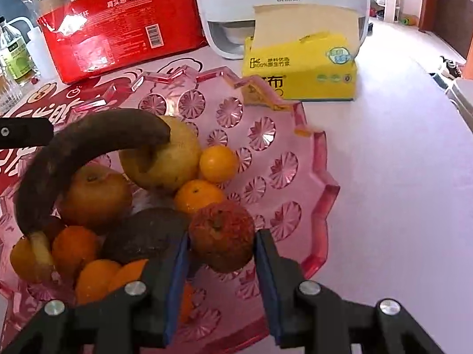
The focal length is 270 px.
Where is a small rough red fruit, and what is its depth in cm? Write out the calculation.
Location: (220, 229)
Endpoints: (190, 241), (254, 231)
Size in the image = sqrt((254 - 190)**2 + (241 - 231)**2) = 65 px
True size ~ 2.8 cm
Distance from the camera = focal length * true size / size in the image = 270 * 2.8 / 65 = 11.6 cm
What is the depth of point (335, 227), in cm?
20.5
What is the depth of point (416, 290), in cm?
15.5
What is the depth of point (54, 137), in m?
0.166
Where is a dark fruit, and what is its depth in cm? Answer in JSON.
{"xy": [149, 233], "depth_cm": 16.2}
